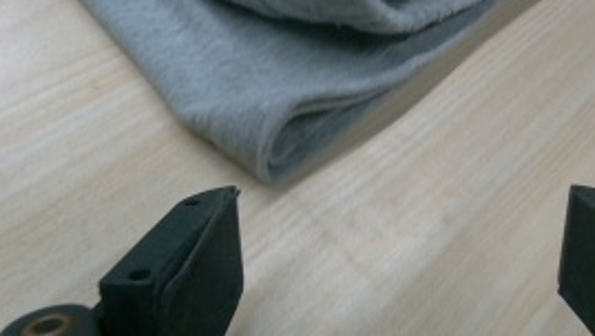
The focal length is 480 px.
| camera depth of the spot at <328, 295> (cm) | 11.9 |
| closer: the spot at <392, 281> or the spot at <423, 151> | spot at <392, 281> |
| the spot at <129, 93> depth (cm) | 15.4 |
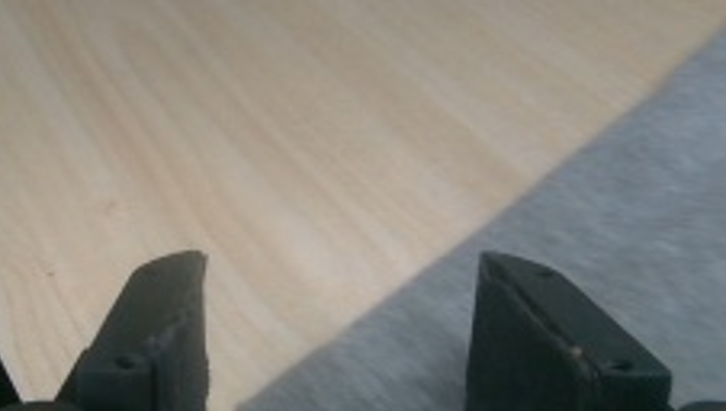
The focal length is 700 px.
| camera depth of the spot at <181, 171> (cm) | 15.7 |
| closer: the spot at <300, 30> or the spot at <120, 168> | spot at <120, 168> |
| the spot at <570, 75> depth (cm) | 17.3 |
